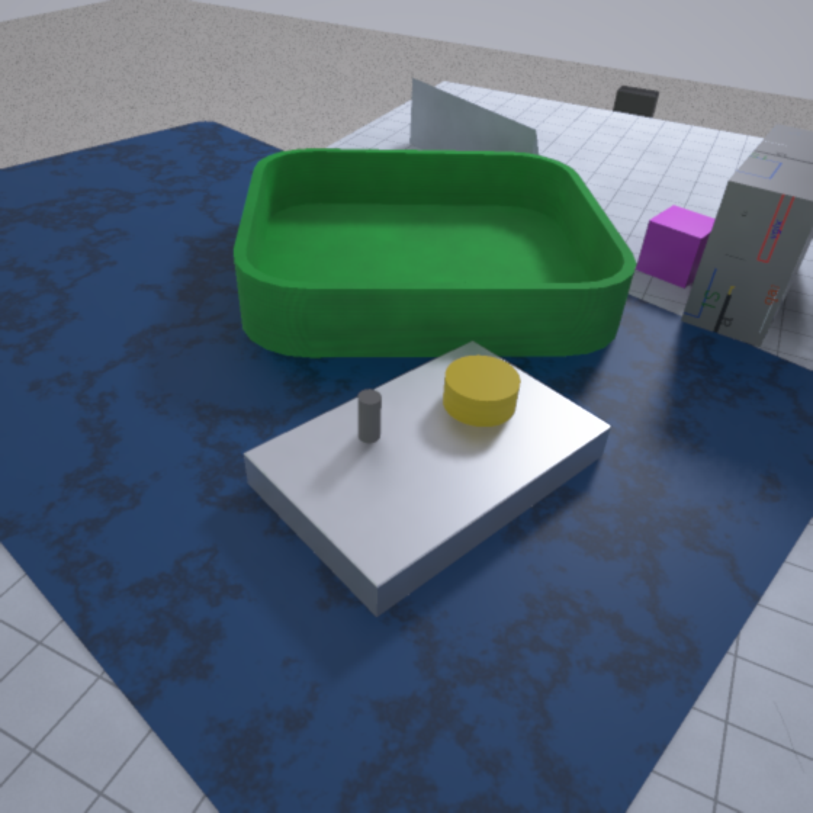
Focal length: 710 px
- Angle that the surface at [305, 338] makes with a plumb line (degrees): 0 degrees
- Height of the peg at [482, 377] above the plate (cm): 1.5 centimetres
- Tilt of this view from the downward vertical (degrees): 51 degrees
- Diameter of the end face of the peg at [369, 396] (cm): 1.0 centimetres
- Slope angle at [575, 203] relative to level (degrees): 90 degrees
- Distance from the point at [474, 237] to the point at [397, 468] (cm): 24.9 centimetres
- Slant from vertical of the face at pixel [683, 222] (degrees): 89 degrees
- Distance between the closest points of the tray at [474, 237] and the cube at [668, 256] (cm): 3.1 centimetres
